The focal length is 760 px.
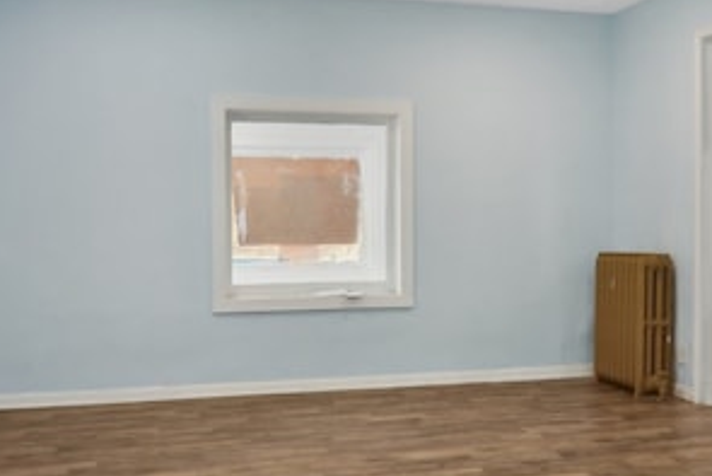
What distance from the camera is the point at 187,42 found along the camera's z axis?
471 centimetres

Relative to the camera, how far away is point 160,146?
4693 millimetres

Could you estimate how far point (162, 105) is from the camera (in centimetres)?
469

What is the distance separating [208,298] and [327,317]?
76 centimetres

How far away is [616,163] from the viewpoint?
5.25m

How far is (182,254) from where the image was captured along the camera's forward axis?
4727 millimetres

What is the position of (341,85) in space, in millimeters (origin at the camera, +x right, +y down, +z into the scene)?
(-90, -996, 4920)

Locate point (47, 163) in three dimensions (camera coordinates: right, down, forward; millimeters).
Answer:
(-1833, -449, 4569)

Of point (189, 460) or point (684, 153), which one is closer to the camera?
point (189, 460)

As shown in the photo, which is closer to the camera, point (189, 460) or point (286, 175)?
point (189, 460)

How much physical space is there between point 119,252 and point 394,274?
5.79ft

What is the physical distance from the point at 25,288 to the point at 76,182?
2.26 feet

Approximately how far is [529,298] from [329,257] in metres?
1.42

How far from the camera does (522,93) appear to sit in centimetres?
517

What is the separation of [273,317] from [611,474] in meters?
2.37

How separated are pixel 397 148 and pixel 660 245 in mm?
1818

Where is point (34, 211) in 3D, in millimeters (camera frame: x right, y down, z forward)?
(-1898, -162, 4563)

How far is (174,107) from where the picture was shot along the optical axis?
185 inches

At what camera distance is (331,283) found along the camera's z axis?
5.23m

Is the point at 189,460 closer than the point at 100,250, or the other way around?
the point at 189,460

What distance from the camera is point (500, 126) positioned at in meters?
5.15
